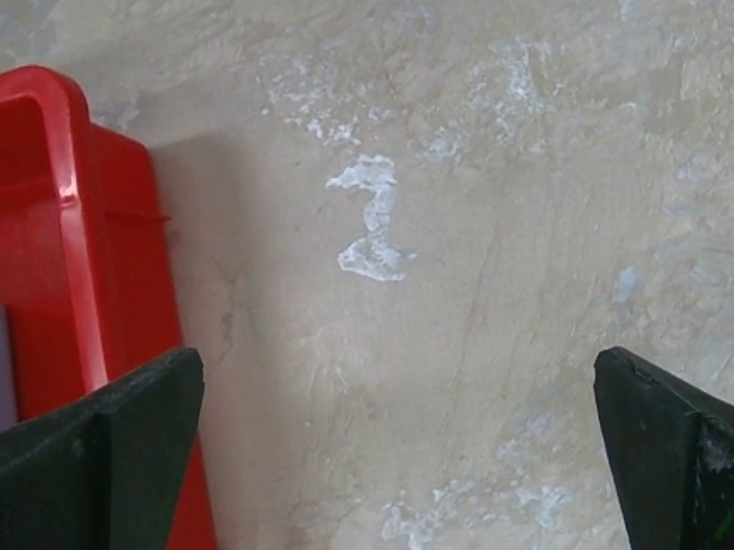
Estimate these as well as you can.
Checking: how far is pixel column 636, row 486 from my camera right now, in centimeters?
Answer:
Approximately 11.9 cm
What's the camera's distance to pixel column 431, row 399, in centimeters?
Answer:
Approximately 30.2 cm
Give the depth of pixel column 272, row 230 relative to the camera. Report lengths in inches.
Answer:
Approximately 12.9 in
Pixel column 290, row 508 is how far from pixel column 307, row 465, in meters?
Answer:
Approximately 0.023 m
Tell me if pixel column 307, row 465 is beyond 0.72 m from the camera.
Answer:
No
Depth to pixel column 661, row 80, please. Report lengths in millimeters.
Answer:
Approximately 273 mm
